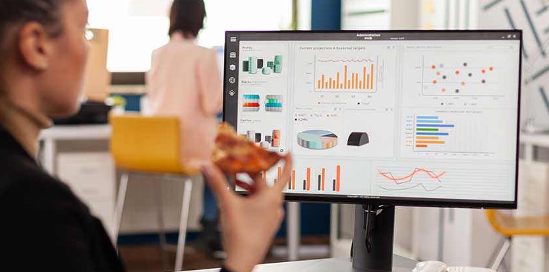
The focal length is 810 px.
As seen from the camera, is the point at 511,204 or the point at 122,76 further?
the point at 122,76

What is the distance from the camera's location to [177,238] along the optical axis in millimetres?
5113

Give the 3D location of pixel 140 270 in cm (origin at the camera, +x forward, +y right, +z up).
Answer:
(444, -74, -74)

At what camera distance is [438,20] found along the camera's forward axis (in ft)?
13.8

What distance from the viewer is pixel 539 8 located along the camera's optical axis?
13.4 ft

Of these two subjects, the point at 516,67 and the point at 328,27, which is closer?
the point at 516,67

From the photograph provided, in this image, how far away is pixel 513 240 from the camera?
3.85 meters

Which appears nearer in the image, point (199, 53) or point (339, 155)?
point (339, 155)

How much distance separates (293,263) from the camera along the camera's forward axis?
5.09 ft

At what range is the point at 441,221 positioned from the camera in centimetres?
427

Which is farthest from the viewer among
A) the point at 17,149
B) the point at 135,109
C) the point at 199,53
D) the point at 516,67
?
the point at 135,109

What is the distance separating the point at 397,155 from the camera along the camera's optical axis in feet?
4.65

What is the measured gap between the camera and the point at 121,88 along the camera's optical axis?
498cm

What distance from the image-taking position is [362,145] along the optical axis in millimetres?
1427

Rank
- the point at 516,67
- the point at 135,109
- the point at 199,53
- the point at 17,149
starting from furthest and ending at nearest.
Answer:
the point at 135,109
the point at 199,53
the point at 516,67
the point at 17,149

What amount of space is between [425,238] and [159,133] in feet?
5.30

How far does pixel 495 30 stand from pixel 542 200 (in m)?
2.38

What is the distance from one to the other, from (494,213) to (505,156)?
2.13 metres

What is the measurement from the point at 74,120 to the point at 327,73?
116 inches

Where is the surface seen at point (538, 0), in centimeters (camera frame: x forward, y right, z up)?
(408, 132, 68)

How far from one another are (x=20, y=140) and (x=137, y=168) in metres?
3.11

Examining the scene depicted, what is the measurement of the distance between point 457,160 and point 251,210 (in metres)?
0.57

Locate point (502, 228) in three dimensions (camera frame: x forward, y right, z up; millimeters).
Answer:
(3287, 920, -373)
